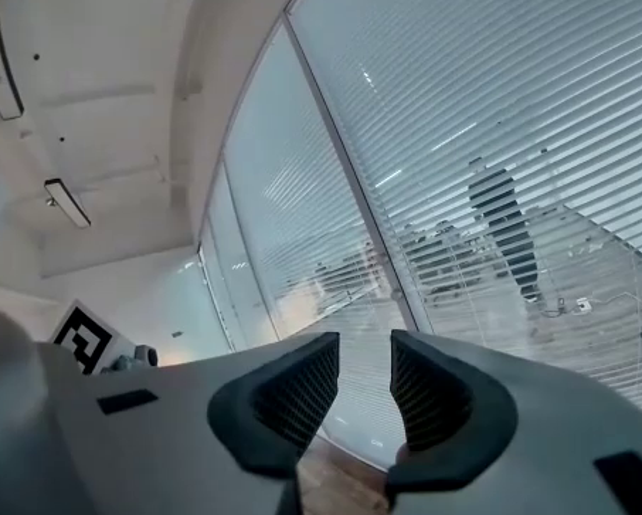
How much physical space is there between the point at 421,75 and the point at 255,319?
1913mm

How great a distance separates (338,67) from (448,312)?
2.766 feet

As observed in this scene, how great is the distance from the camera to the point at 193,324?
3819mm

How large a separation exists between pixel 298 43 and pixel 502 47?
80.0 cm

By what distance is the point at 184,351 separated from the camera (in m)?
3.648

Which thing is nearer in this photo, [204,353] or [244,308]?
[244,308]

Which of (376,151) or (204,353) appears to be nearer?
(376,151)

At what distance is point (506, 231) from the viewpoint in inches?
13.64

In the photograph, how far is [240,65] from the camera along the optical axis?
92.9 cm

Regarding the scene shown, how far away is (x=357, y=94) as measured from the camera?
20.87 inches

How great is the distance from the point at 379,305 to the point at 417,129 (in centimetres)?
54.0

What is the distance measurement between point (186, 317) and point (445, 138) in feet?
15.089

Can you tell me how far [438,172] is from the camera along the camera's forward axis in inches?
16.87

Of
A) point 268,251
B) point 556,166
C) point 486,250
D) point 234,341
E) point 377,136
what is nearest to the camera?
point 556,166

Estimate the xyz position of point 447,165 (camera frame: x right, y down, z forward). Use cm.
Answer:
(28.7, -21.1, 40.7)

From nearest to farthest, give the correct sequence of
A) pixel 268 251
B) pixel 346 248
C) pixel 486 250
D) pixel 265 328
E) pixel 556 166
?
pixel 556 166 → pixel 486 250 → pixel 346 248 → pixel 268 251 → pixel 265 328

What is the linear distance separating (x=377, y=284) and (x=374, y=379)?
44.1cm

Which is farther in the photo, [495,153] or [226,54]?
[226,54]

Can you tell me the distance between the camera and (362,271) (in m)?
0.706

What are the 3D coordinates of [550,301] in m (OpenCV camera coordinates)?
(0.478, 0.115, 0.300)

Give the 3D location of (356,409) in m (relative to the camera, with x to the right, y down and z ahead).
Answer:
(0.152, 0.785, 0.996)

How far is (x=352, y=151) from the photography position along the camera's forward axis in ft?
1.958

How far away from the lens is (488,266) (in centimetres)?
39.7
